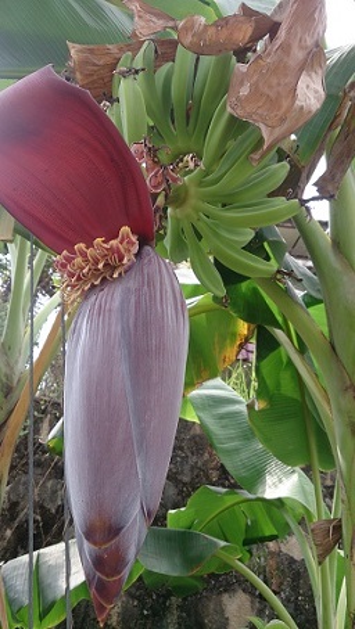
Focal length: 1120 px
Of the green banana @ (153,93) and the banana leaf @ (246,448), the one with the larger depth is the banana leaf.
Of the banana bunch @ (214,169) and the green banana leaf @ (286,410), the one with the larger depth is the green banana leaf.
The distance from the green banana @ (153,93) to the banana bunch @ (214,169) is 12.3cm.
